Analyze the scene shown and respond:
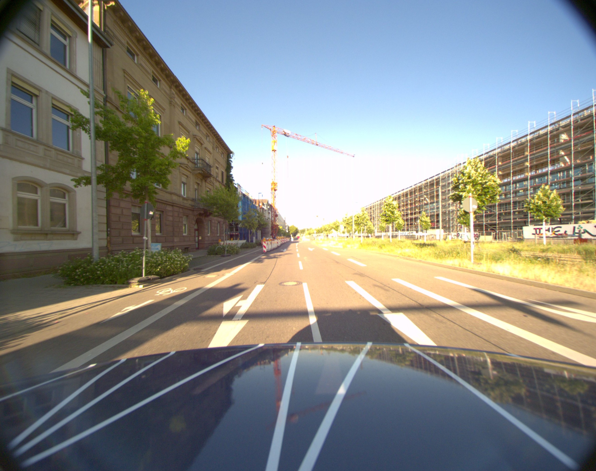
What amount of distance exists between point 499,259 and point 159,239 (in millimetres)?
20614

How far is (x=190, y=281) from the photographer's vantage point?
859cm

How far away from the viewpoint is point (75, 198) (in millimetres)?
9985

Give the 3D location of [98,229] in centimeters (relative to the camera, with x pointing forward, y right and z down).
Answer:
(1100, -1053, -42)

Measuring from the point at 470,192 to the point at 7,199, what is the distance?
19.7 metres

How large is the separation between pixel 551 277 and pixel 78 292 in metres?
14.3

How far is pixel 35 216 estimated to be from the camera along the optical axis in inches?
340

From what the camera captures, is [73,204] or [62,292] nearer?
[62,292]

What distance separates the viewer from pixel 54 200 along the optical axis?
929 cm

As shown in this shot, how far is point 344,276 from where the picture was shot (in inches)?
334

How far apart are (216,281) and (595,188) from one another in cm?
5260

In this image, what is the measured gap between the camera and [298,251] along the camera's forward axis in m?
22.6

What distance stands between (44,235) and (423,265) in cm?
1669

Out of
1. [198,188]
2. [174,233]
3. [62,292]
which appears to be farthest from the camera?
[198,188]

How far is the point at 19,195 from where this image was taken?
8138 millimetres

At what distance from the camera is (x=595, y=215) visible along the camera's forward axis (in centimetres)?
3138

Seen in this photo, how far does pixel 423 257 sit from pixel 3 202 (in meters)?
18.1

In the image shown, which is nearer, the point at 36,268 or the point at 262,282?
the point at 262,282

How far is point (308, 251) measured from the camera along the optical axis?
836 inches

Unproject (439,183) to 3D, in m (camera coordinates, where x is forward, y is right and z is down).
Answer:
(73.07, 48.92, -19.07)

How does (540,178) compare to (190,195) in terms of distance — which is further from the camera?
(540,178)

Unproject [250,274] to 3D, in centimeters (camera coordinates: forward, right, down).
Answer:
(964, -224, 171)

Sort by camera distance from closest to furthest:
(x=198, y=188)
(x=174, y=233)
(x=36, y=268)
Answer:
(x=36, y=268) → (x=174, y=233) → (x=198, y=188)
